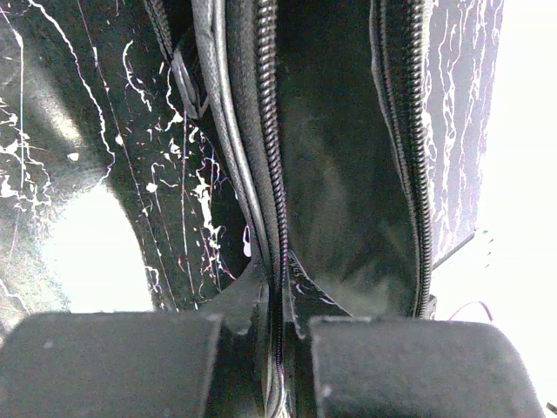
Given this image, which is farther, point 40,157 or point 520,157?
point 520,157

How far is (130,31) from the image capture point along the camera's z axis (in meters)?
0.195

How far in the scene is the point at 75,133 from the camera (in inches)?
7.54

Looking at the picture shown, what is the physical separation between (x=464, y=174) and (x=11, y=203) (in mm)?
535

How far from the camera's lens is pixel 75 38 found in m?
0.180

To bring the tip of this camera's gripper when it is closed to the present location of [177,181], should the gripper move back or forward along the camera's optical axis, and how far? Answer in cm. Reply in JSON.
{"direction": "forward", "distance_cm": 8.8}

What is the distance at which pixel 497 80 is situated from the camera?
1.612ft

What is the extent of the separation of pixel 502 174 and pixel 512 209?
0.068 meters

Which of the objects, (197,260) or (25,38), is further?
(197,260)

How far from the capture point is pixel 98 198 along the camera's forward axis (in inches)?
8.20

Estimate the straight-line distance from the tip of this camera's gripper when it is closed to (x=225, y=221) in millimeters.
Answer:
128

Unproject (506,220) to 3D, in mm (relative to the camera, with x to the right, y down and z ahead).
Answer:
(419, 16, 623)

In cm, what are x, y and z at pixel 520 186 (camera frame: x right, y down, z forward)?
(41.4, -4.4, 57.9)

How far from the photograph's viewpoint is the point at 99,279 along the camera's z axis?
0.222 meters

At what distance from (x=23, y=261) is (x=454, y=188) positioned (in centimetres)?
51.2

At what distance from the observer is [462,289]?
630mm

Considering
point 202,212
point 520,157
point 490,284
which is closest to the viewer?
point 202,212

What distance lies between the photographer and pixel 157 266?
0.244 meters

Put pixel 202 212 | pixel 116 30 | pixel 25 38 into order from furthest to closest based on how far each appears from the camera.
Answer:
pixel 202 212
pixel 116 30
pixel 25 38

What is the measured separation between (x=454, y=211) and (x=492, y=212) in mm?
176

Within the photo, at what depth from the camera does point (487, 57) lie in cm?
45.4

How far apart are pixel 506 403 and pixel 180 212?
0.234 m

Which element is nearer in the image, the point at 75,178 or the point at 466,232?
the point at 75,178

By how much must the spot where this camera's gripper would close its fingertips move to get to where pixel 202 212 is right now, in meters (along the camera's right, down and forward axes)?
(-0.056, -0.019, 0.106)

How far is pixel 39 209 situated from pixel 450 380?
222 millimetres

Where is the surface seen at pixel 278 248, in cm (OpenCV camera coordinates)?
(0.0, 1.1, 10.2)

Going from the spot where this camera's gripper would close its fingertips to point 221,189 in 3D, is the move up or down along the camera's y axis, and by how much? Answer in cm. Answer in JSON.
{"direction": "up", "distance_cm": 3.7}
